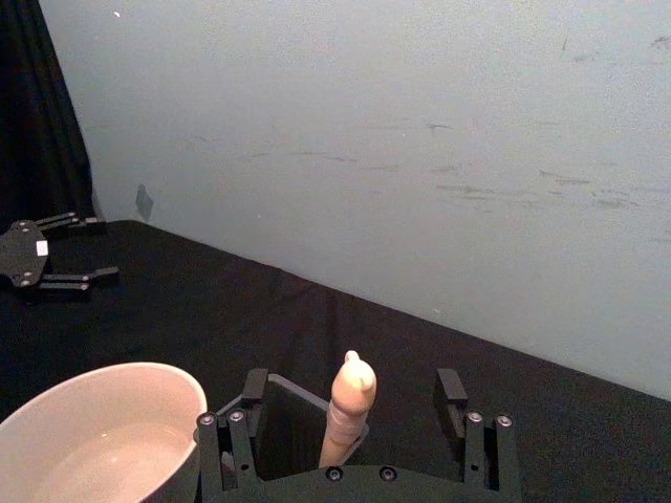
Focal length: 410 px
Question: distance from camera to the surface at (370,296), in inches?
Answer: The scene depth at the surface at (370,296) is 21.0 inches.

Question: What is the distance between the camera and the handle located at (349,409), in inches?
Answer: By my estimate, the handle located at (349,409) is 6.4 inches from the camera.

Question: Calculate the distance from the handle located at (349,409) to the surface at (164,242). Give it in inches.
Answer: A straight line from the handle located at (349,409) to the surface at (164,242) would be 25.9 inches long.

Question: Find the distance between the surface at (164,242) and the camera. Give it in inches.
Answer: The photo places the surface at (164,242) at a depth of 29.0 inches.

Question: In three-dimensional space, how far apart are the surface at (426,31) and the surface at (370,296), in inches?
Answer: The direct distance between the surface at (426,31) and the surface at (370,296) works out to 12.0 inches.

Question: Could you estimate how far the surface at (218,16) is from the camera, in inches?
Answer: The photo places the surface at (218,16) at a depth of 20.9 inches.

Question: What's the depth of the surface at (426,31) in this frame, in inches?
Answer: In camera coordinates, the surface at (426,31) has a depth of 15.1 inches.

